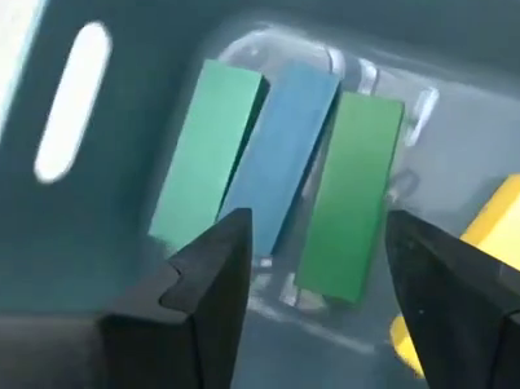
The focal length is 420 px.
forward fingertip travel left to the blue bar located at (287,145) ... 2.4in
the blue bar located at (287,145) in-plane fingertip correction ... 0.3in left, 0.2in up
